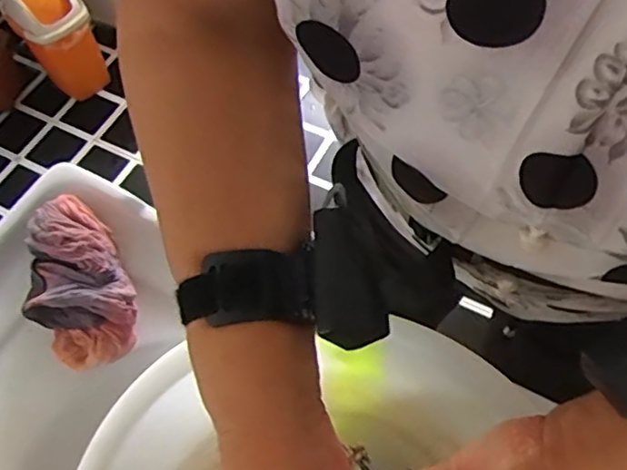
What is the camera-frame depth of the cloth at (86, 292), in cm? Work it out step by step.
Opposite edges: (45, 202), (113, 361)
Actual size across the view: about 15.4 cm
Size in the image = sqrt((113 - 45)^2 + (361 - 202)^2) = 173 px
Focal length: about 600 px
Depth = focal length * actual size / size in the image = 600 * 15.4 / 173 = 53.4 cm
